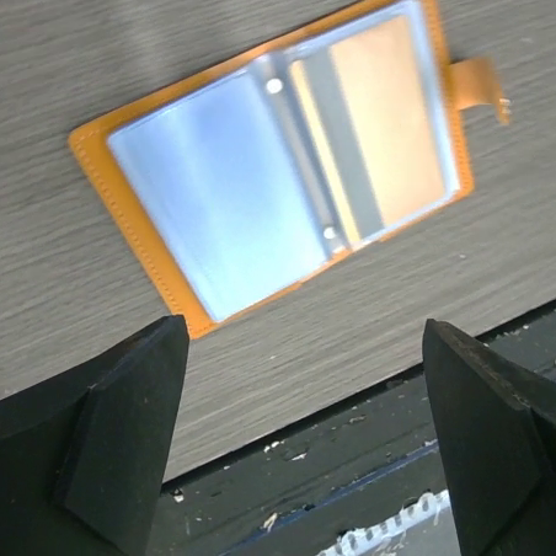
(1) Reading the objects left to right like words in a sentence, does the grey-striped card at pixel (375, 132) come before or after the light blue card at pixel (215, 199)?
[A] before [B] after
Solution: B
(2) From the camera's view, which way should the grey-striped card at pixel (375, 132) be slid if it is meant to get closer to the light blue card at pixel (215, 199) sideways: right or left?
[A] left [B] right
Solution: A
